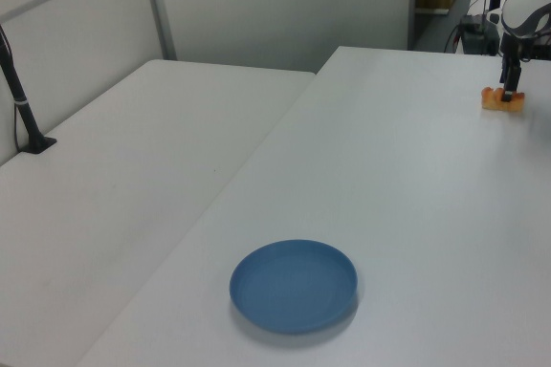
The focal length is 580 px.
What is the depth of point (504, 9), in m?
1.26
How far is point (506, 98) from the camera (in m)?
1.48
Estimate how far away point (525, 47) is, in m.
1.40
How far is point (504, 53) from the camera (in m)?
1.43
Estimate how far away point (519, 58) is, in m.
1.42
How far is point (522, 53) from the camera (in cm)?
141.2
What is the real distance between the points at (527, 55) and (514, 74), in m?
0.06
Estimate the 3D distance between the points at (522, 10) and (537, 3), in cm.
3.5
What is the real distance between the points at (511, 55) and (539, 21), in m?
0.20
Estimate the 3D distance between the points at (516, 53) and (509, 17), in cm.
18.5
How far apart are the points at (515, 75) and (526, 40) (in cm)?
8.5
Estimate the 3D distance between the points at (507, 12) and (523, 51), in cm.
18.8
